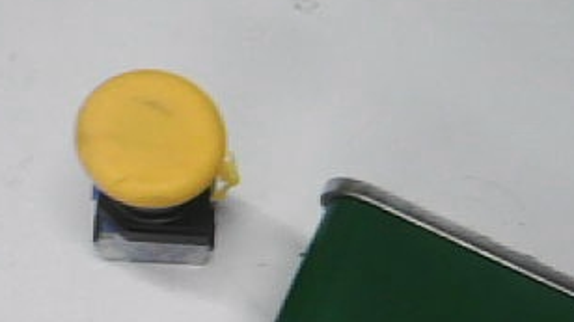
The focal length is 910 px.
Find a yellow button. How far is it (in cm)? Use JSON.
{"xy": [151, 149], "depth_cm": 23.3}
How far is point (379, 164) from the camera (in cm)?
32.5
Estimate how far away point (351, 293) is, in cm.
23.7
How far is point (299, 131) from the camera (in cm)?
32.3
